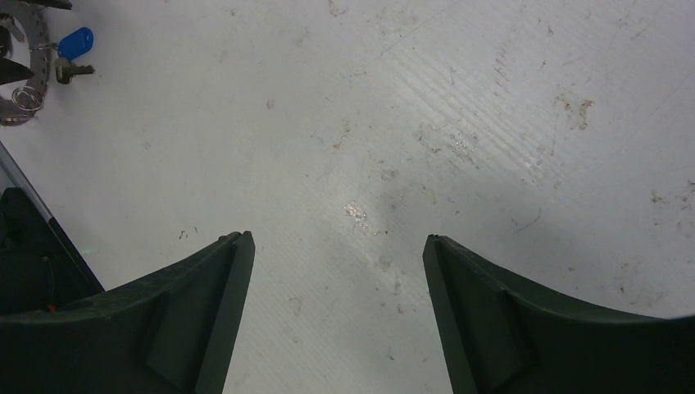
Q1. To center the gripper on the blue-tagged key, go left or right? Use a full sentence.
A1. With respect to the fingers, the blue-tagged key is located on the left.

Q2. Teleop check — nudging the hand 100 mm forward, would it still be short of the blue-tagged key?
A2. yep

